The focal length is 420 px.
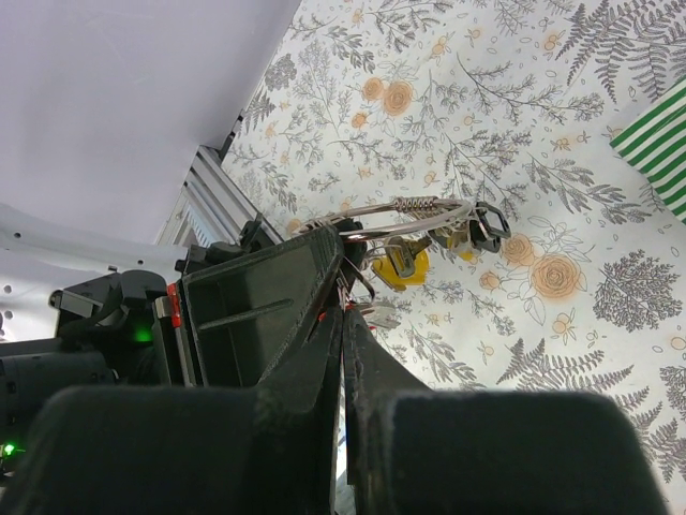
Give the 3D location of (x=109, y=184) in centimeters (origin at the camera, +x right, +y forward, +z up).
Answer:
(-38.6, 67.8, 12.8)

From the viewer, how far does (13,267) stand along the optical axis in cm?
31.2

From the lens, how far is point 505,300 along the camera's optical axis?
0.389m

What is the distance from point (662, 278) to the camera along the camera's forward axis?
1.038 ft

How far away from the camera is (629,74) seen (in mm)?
339

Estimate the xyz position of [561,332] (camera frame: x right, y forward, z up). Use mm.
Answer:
(184, 358, -60)

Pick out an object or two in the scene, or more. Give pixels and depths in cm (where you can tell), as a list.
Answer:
- black tag [489, 225]
- green-and-white striped cloth [656, 145]: 29.9 cm
- yellow-tagged key [405, 268]

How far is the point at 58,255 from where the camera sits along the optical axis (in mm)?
398

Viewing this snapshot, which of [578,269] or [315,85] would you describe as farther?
[315,85]

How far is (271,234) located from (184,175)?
26.6 cm

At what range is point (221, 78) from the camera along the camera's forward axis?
2.203ft

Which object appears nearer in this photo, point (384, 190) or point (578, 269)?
point (578, 269)

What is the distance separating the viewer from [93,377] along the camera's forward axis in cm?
22.6

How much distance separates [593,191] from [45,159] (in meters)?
0.693

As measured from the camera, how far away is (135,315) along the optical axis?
0.915 ft

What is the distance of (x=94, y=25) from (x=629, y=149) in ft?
2.021

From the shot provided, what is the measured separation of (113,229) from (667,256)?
2.564 feet

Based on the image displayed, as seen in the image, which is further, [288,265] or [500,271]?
[500,271]
